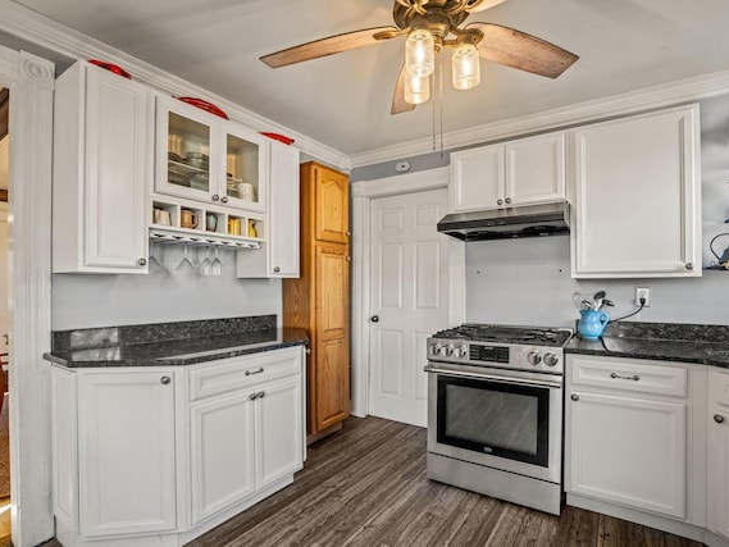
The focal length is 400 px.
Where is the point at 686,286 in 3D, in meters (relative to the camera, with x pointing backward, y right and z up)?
(-2.55, 1.98, -0.08)

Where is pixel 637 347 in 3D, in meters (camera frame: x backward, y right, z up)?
(-2.28, 1.51, -0.41)

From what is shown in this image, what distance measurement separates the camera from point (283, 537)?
2006 mm

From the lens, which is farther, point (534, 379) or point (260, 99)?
point (260, 99)

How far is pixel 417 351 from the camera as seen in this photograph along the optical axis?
143 inches

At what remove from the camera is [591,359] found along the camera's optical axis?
2236 mm

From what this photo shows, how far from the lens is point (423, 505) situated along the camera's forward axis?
2.33 m

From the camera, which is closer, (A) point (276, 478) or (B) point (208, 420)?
(B) point (208, 420)

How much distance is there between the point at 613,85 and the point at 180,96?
2725 millimetres

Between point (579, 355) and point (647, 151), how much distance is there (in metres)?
1.26

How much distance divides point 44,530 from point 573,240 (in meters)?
3.30

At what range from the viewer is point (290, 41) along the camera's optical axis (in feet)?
6.94

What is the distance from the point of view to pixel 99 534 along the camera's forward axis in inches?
70.3

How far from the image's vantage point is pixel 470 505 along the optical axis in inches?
92.2

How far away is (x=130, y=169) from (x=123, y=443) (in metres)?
1.30

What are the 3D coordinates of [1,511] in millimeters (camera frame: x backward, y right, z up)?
(-2163, -1982, -1302)

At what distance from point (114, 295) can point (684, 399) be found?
301cm

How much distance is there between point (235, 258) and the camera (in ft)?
9.61

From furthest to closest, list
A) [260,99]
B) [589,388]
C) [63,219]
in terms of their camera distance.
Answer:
[260,99] → [589,388] → [63,219]

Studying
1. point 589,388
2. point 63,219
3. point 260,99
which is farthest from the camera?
point 260,99

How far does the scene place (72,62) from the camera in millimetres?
2024

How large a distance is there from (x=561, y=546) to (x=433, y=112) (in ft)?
8.99
